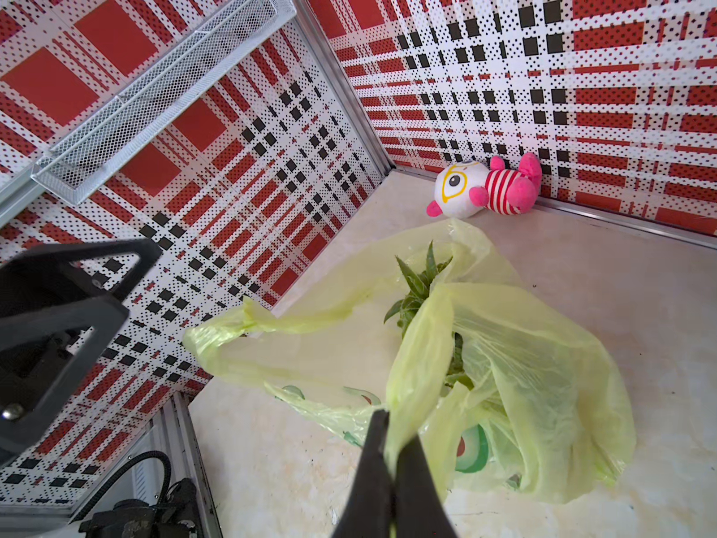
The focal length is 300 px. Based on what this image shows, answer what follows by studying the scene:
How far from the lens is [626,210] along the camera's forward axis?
440 mm

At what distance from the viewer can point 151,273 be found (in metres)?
0.65

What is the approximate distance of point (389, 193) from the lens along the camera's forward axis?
0.75 m

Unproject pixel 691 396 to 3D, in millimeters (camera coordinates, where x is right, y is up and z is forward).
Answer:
(356, -128, 287)

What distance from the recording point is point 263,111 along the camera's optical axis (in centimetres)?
65.0

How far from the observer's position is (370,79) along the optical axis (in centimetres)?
64.1

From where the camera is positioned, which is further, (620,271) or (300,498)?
(300,498)

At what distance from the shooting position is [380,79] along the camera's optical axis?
619 mm

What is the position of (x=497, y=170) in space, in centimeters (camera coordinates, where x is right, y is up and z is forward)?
(24.9, 16.3, 51.1)

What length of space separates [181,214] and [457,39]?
58.0cm

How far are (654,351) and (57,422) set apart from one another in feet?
3.27

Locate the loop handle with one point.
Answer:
(254, 321)

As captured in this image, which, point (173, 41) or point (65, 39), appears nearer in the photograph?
point (65, 39)

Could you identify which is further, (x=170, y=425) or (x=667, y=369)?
(x=170, y=425)

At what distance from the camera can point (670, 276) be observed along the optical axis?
351 millimetres

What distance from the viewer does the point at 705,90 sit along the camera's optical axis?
0.28m

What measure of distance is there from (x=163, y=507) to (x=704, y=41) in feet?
2.92

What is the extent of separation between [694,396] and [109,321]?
1.713ft
